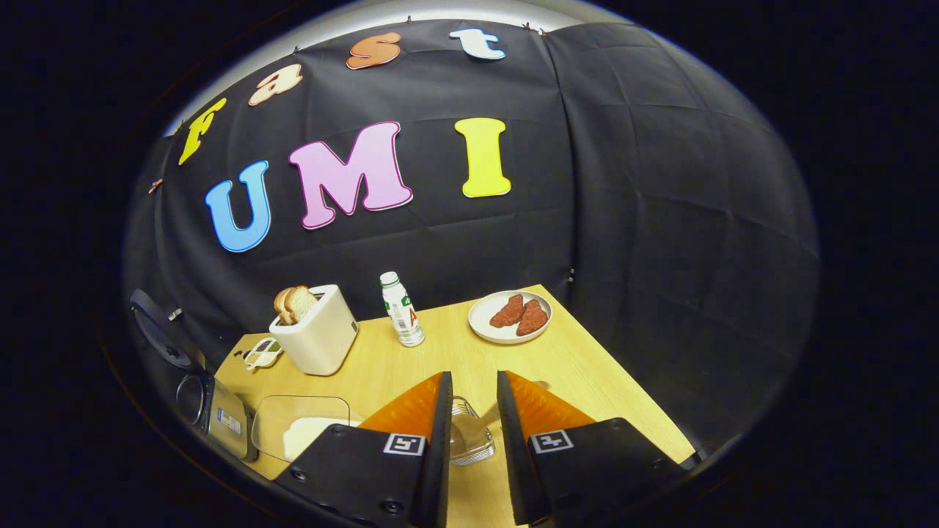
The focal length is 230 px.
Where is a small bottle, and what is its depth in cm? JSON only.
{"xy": [403, 309], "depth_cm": 48.5}
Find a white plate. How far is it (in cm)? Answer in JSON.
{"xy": [483, 323], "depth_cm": 56.7}
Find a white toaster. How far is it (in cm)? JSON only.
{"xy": [315, 334], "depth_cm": 40.1}
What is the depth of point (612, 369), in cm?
33.4
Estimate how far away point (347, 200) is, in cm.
59.7
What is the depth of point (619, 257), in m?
0.67
